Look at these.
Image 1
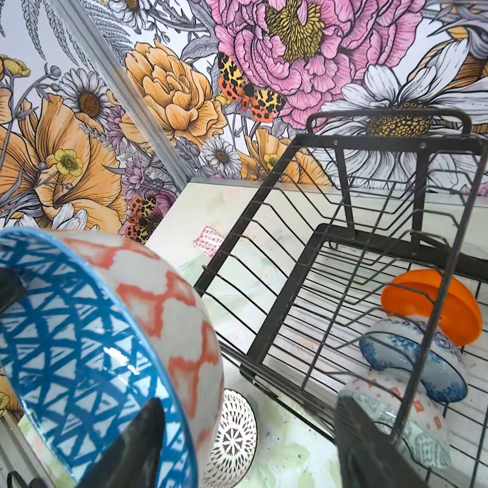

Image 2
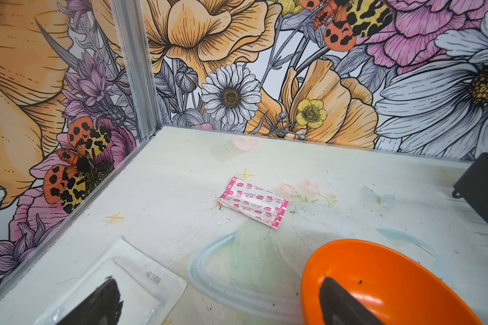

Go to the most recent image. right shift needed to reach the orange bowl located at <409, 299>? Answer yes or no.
Yes.
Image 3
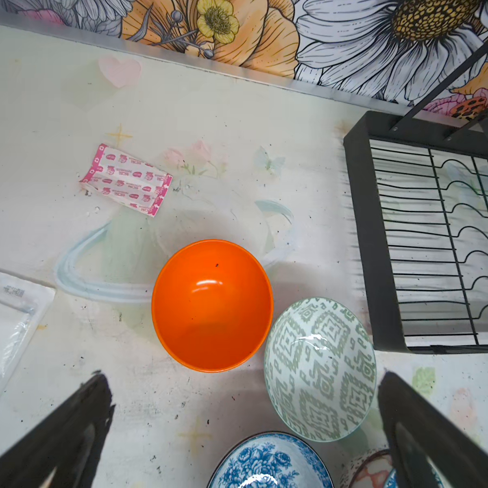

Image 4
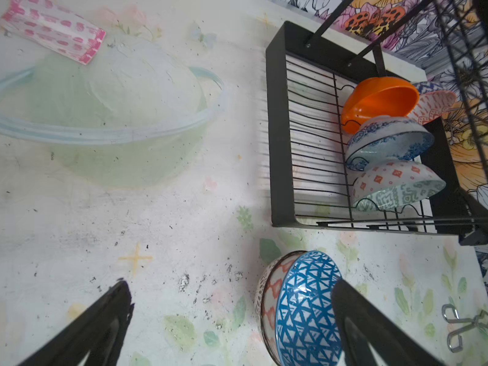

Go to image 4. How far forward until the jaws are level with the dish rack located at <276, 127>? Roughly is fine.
About 22 centimetres.
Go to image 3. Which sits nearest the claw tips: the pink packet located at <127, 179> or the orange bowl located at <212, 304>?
The orange bowl.
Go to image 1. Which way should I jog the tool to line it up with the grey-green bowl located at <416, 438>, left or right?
Right.
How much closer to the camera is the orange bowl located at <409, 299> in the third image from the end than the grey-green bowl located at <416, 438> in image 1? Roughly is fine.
13 centimetres.
